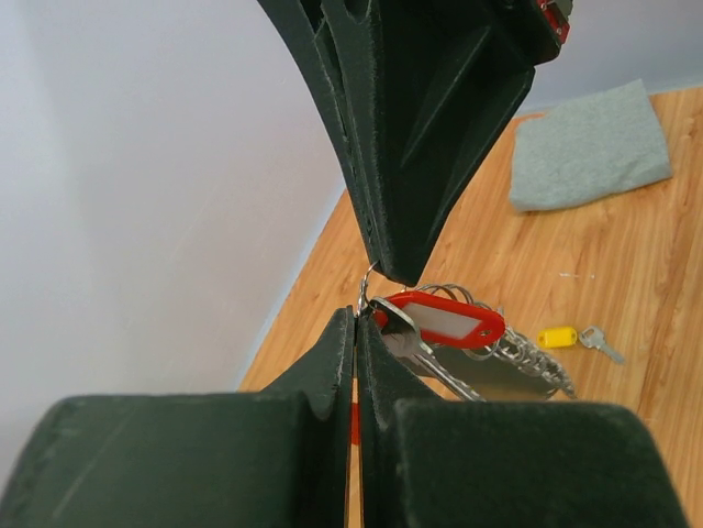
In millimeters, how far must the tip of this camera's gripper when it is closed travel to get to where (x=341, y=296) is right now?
633

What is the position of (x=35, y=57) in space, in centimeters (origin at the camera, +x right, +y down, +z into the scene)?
(-44.5, -28.9, 58.5)

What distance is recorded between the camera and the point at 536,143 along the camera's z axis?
0.646 m

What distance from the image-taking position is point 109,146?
2.157 ft

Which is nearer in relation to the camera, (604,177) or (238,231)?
(604,177)

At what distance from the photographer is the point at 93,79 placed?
2.081ft

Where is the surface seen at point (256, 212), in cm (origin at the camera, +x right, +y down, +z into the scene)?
(-19.8, -10.7, 83.6)

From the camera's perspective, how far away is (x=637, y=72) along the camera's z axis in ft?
2.038

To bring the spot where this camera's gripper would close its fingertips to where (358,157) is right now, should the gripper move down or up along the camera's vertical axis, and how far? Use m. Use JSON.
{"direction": "up", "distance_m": 0.051}

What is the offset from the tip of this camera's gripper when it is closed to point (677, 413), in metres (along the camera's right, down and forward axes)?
(0.297, 0.116, 0.245)

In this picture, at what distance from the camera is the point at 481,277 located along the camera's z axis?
609 millimetres

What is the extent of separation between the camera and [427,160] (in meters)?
0.131

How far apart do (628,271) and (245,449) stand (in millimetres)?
554

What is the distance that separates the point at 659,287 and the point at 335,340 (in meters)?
0.477

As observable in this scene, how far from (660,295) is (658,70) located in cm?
36.2

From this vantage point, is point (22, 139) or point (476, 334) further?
point (22, 139)

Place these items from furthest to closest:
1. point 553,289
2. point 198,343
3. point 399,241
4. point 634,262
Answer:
1. point 198,343
2. point 553,289
3. point 634,262
4. point 399,241

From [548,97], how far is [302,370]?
787 mm

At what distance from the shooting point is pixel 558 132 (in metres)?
0.628

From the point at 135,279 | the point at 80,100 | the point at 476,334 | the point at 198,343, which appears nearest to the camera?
the point at 476,334

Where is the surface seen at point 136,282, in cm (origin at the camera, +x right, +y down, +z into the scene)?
(-36.6, 2.4, 70.4)

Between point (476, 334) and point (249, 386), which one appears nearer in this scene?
point (476, 334)

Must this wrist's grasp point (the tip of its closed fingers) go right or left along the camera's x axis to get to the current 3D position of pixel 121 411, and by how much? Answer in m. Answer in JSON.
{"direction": "left", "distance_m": 0.018}

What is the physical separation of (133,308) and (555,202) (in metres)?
0.669

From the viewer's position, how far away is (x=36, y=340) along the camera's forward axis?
62.1cm

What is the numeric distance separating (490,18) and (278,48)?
817mm

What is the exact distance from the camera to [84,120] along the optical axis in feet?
2.071
